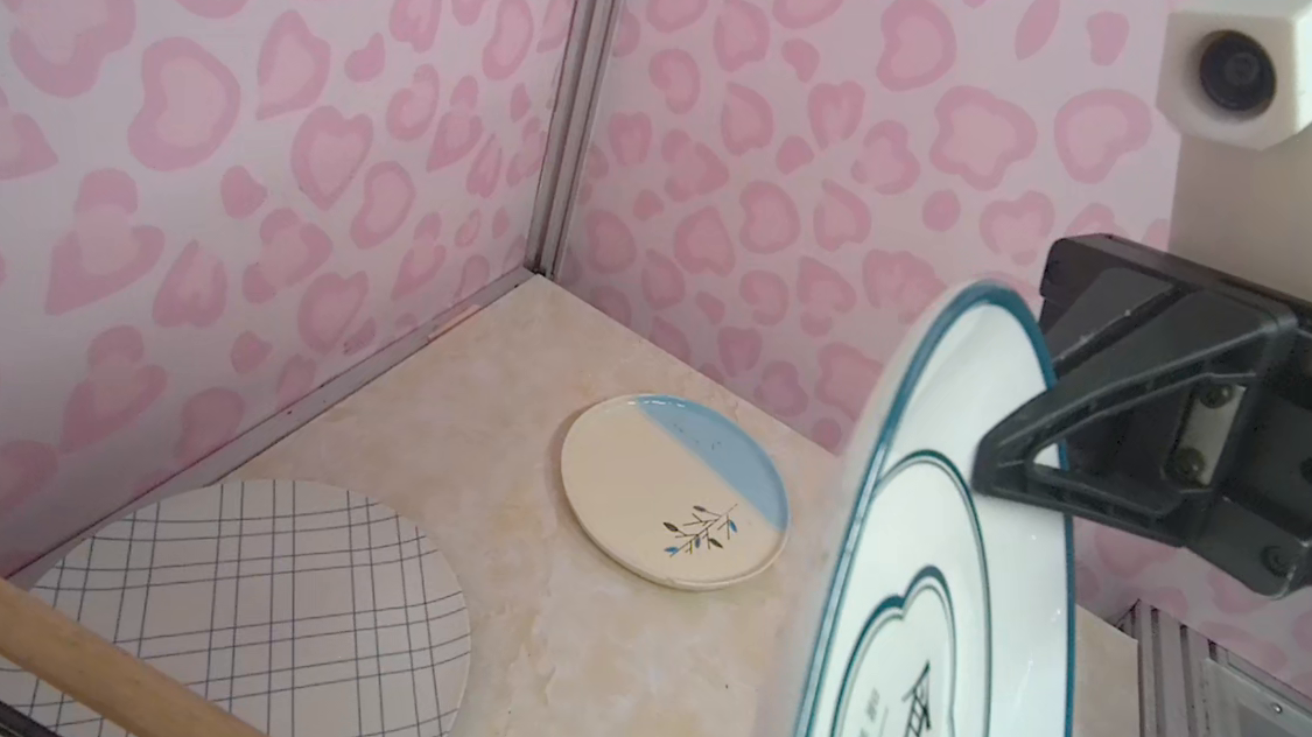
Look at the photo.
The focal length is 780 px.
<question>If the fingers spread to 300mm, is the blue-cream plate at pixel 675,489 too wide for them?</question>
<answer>No</answer>
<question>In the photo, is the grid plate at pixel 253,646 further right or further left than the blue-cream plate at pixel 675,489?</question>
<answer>Left</answer>
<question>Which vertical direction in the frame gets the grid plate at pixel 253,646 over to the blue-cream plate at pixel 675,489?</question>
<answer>Up</answer>
